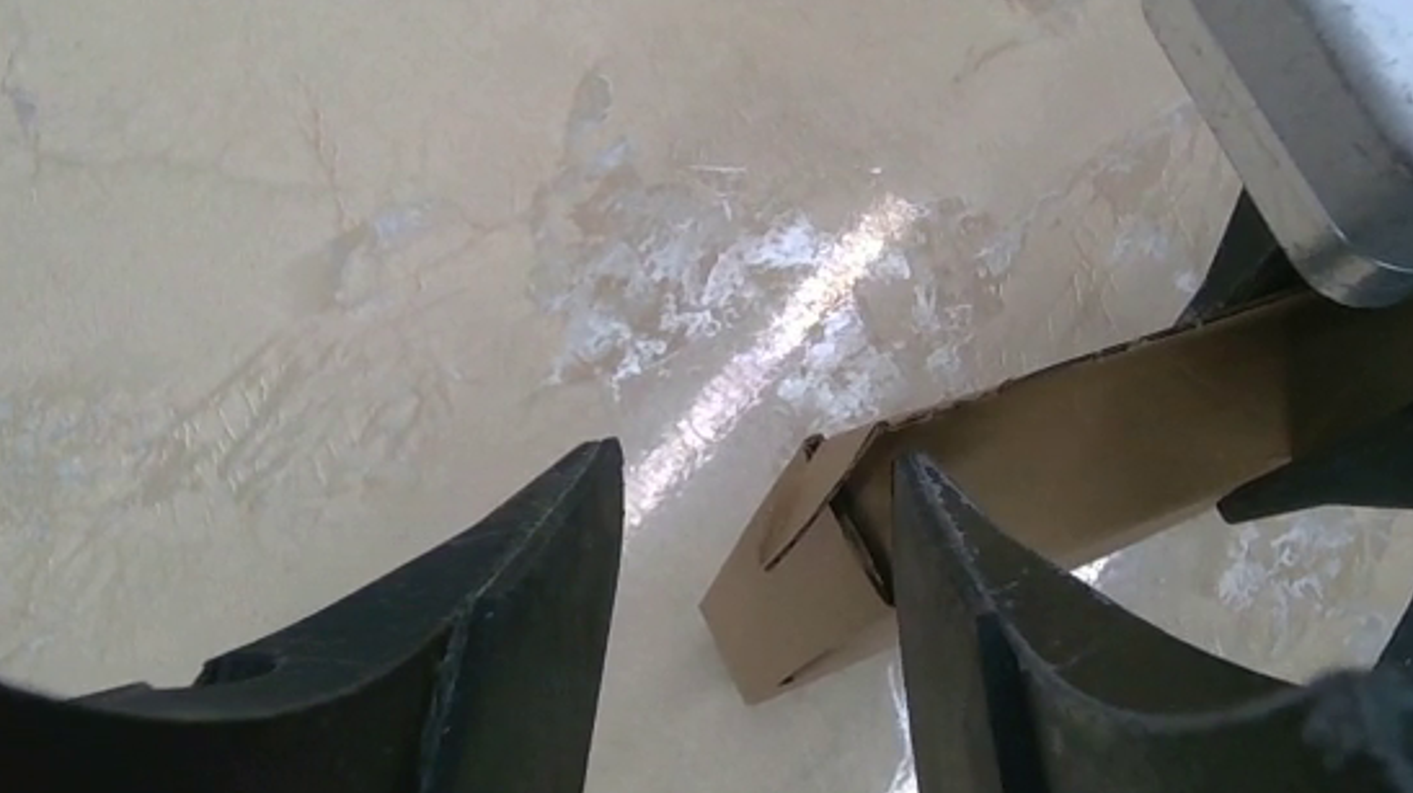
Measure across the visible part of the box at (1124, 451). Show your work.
Actual size ≈ 3.4 cm
Endpoints: (1085, 361), (1159, 529)
Apparent size = sqrt((1159 - 1085)^2 + (529 - 361)^2) = 184 px
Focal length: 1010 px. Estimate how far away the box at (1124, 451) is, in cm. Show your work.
Depth = focal length * actual size / apparent size = 1010 * 3.4 / 184 = 18.7 cm
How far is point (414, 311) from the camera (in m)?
0.329
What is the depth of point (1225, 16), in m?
0.088
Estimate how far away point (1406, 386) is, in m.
0.199
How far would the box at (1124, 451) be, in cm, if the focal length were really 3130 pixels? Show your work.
Depth = focal length * actual size / apparent size = 3130 * 3.4 / 184 = 57.8 cm
